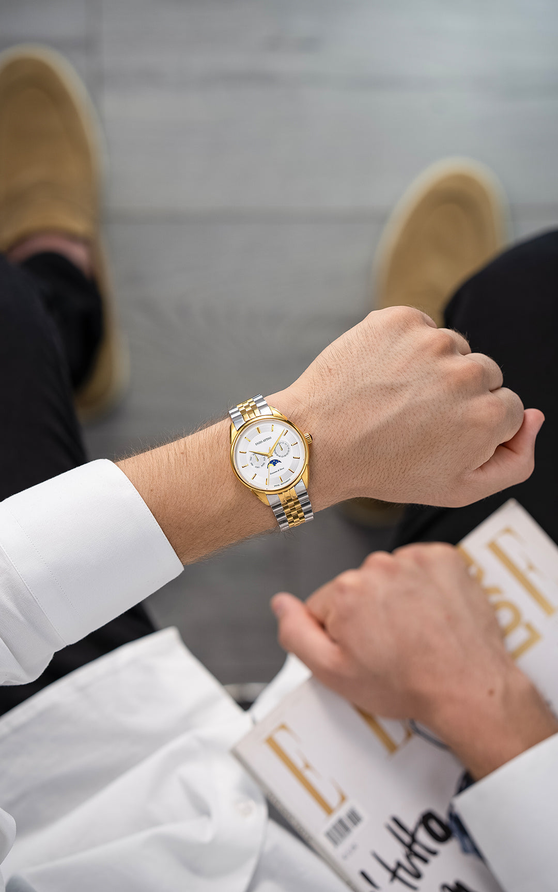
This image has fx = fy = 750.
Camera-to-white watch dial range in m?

About 0.351 m

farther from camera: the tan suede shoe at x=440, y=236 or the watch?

The tan suede shoe

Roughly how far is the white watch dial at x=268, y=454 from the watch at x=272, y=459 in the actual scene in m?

About 0.003 m

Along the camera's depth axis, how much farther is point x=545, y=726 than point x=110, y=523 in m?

About 0.070 m

